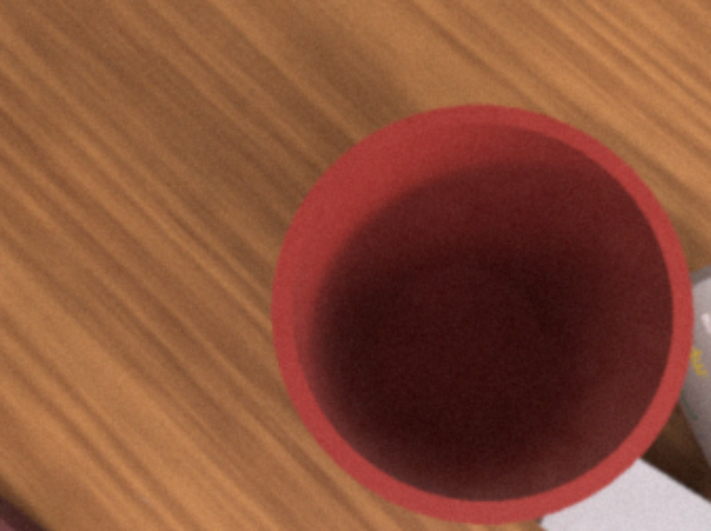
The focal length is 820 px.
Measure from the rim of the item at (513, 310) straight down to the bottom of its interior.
0.119 m.
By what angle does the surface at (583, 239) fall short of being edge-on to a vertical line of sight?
4 deg.
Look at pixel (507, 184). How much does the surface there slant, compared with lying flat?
86 deg.
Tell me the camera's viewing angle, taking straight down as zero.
12 deg.
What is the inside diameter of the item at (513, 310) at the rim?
0.090 m.
